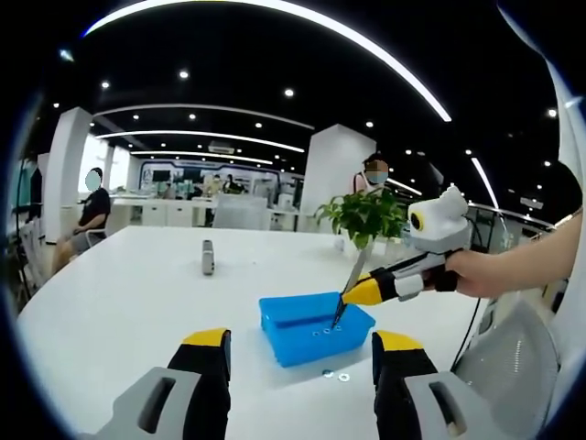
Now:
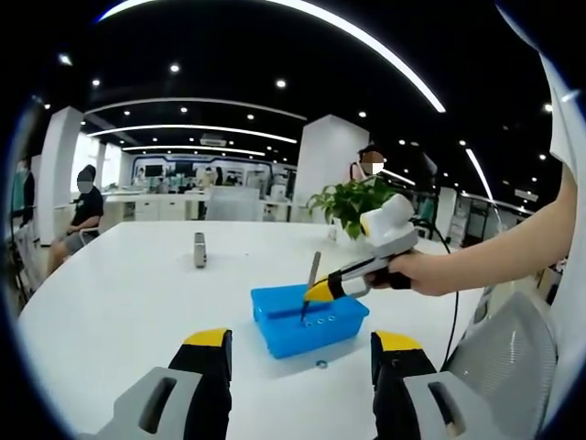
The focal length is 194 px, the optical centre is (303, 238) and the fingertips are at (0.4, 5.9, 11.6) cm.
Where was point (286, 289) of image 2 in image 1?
[294, 299]
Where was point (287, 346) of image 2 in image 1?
[293, 355]
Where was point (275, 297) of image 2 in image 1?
[283, 306]
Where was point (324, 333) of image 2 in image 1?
[331, 342]
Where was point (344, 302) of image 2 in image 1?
[351, 312]
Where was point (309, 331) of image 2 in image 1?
[316, 340]
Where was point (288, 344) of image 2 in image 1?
[295, 353]
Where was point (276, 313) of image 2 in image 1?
[284, 322]
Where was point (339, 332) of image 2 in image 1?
[345, 342]
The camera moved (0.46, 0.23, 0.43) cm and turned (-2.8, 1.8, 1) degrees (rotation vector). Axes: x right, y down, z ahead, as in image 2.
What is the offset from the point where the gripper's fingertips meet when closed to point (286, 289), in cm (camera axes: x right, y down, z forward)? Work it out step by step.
Same point in image 1: (294, 299)
Lens distortion: small
Corrected for the turn = (294, 299) rotated by (2.8, -1.8, -1) degrees = (289, 289)
Disparity in x = 289 - 286 = 3 px, too small to triangulate
Estimated depth ≈ 33.3 cm
Right of the camera ≈ -3.1 cm
Down from the camera ≈ 9.0 cm
Offset = (right, down, depth) - fingertips = (-3.1, 9.0, 33.3) - (0.4, 5.9, 11.6) = (-3.5, 3.1, 21.7) cm
Between the fingers? no
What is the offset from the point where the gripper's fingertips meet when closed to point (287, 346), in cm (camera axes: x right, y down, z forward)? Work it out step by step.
Same point in image 1: (293, 355)
Lens distortion: too large to triangulate
Estimated depth ≈ 22.4 cm
Right of the camera ≈ -2.1 cm
Down from the camera ≈ 14.2 cm
Offset = (right, down, depth) - fingertips = (-2.1, 14.2, 22.4) - (0.4, 5.9, 11.6) = (-2.5, 8.3, 10.8) cm
Between the fingers? no
